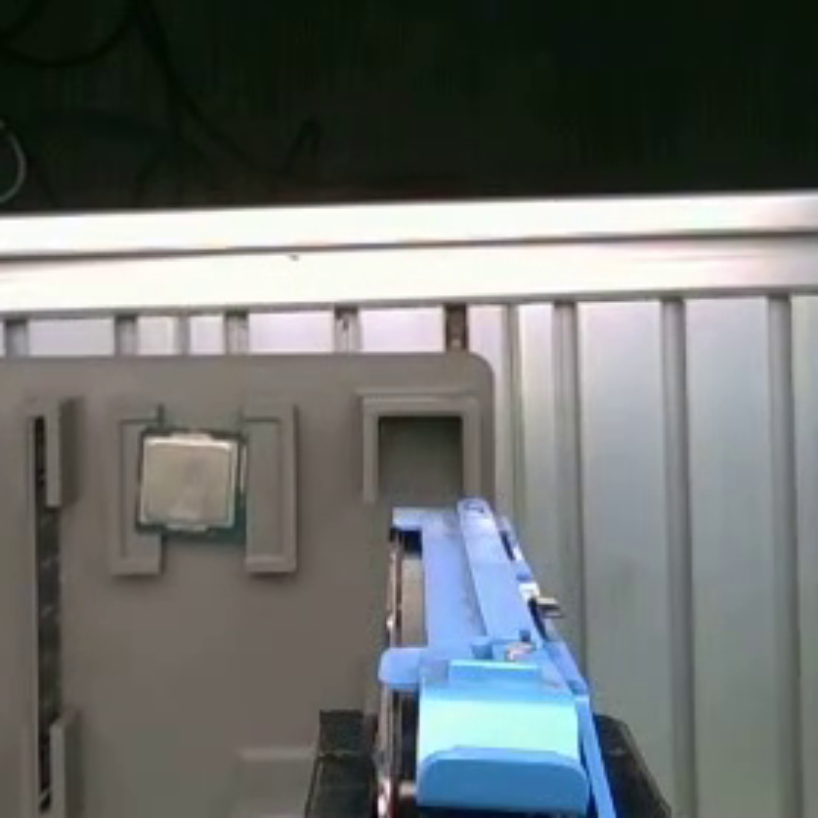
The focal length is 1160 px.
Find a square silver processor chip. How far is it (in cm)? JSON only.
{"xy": [189, 476], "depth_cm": 40.0}
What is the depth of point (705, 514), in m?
0.42
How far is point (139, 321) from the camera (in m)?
0.42
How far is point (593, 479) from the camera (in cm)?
42.4
